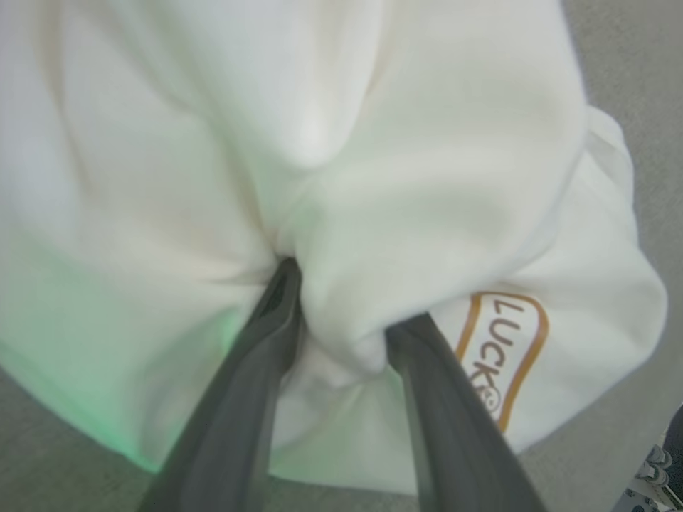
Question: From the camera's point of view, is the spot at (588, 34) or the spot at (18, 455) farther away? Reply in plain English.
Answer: That's the spot at (588, 34).

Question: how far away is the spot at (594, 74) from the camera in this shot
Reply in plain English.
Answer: Close to 0.173 m.

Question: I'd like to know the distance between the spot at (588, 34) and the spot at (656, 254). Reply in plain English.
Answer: They're about 0.119 m apart.

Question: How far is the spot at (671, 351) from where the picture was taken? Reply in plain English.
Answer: 0.175 m from the camera.

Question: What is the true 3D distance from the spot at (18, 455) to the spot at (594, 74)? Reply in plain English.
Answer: That's roughly 0.274 m.

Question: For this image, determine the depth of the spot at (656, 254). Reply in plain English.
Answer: It's roughly 0.175 m from the lens.

